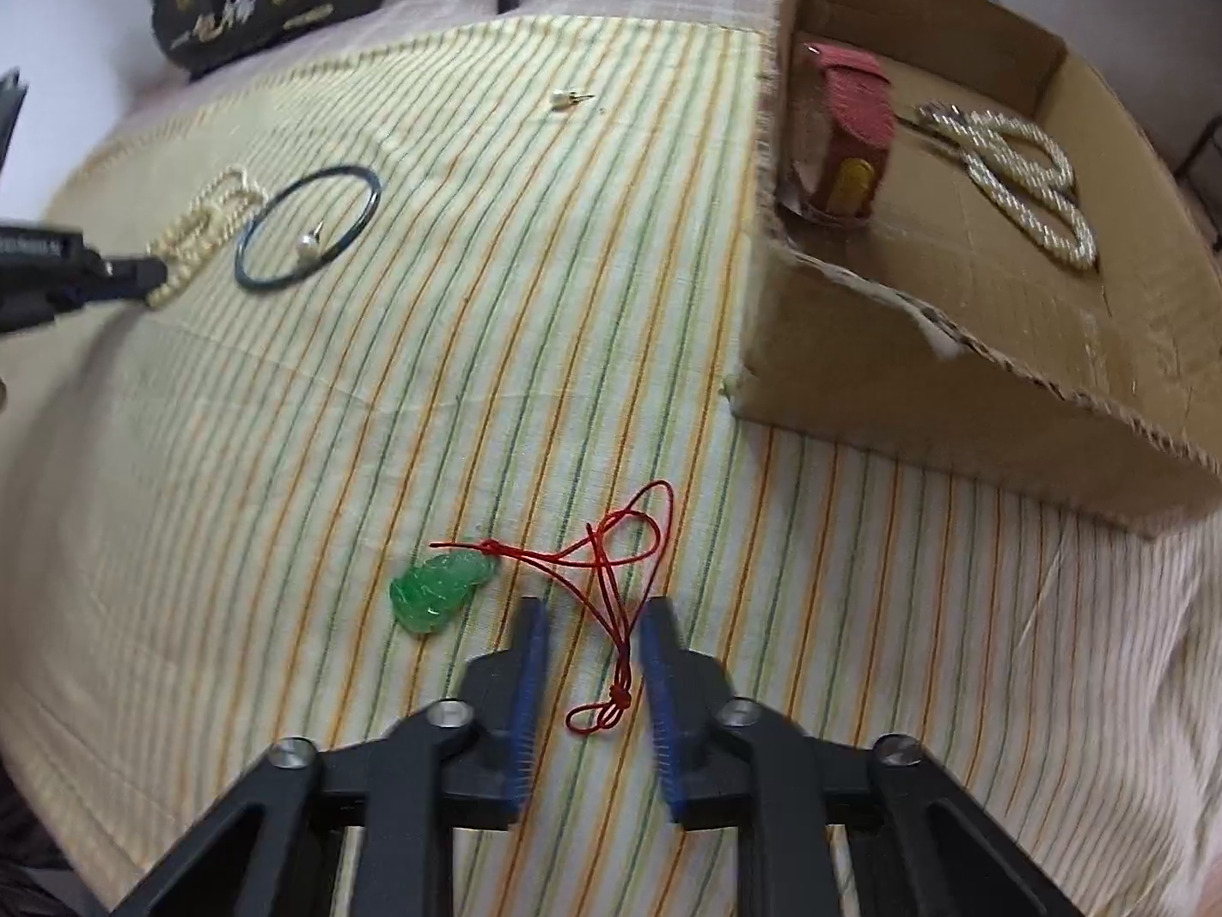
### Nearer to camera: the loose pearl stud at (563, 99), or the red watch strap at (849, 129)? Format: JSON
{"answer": "red watch strap"}

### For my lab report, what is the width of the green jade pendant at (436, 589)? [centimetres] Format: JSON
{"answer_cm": 1.7}

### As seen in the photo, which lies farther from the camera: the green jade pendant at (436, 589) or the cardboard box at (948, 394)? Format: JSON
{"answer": "green jade pendant"}

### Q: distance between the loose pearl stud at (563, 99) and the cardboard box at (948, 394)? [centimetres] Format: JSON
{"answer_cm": 19.1}

